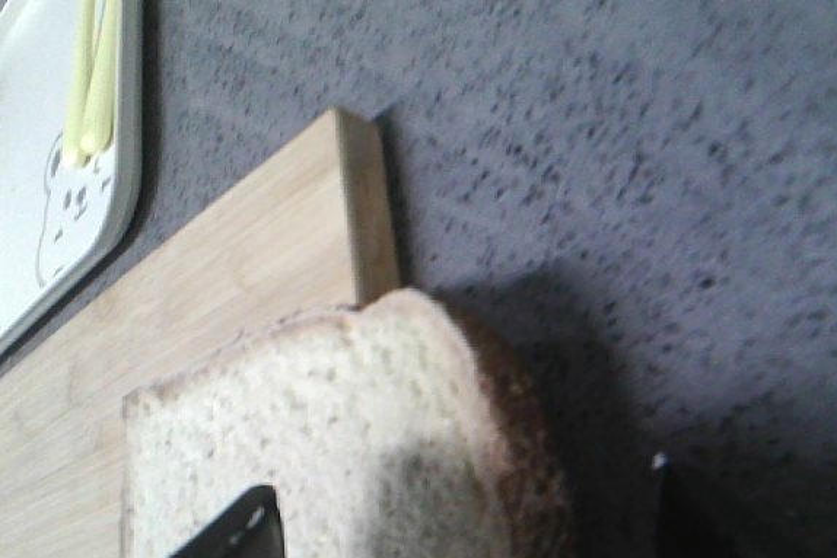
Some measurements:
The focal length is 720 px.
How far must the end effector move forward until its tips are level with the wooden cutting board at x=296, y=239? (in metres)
The remaining forward travel before the fingers are even with the wooden cutting board at x=296, y=239 is 0.096 m.
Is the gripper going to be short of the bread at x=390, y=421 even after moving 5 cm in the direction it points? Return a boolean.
false
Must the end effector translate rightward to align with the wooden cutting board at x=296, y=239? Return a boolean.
false
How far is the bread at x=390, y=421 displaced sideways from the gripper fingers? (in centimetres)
Lining my fingers up with the bread at x=390, y=421 takes a sideways move of 1.7 cm left.
